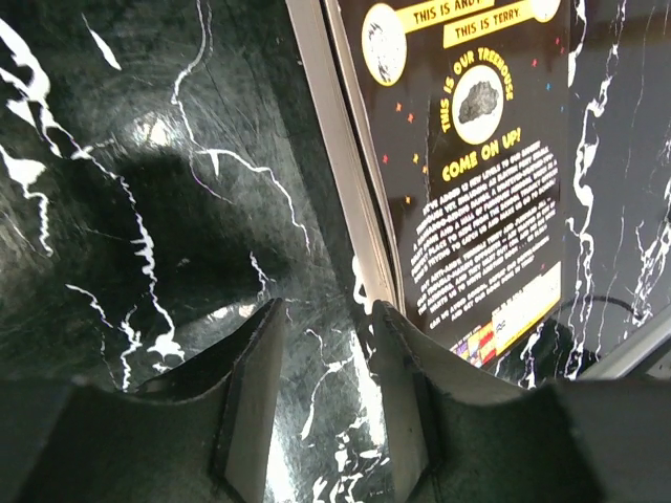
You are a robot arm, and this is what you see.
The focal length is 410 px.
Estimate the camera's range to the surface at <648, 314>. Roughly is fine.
40cm.
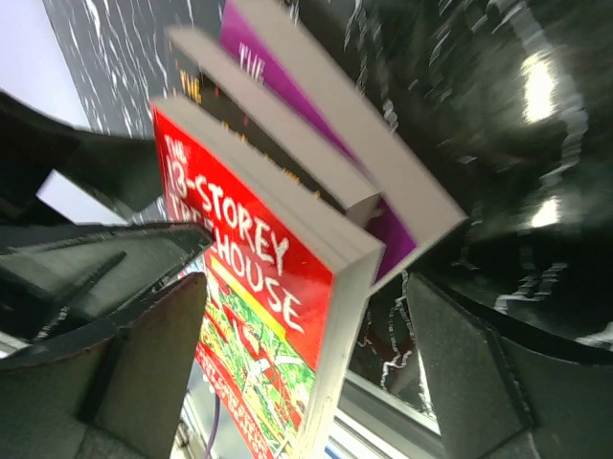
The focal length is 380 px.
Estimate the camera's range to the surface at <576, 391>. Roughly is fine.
6cm.
